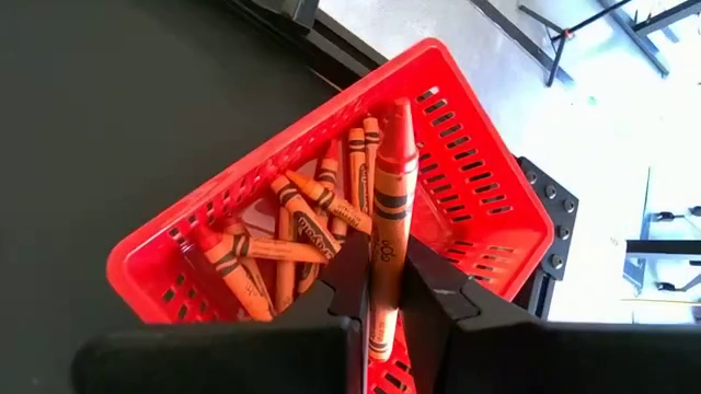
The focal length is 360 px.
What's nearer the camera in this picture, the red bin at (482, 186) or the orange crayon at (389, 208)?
The orange crayon
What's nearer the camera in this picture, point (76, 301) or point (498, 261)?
Point (76, 301)
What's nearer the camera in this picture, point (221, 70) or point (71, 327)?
Point (71, 327)
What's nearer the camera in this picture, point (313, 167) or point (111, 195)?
Point (111, 195)
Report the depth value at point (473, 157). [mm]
181 mm
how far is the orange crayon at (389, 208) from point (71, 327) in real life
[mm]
139 mm
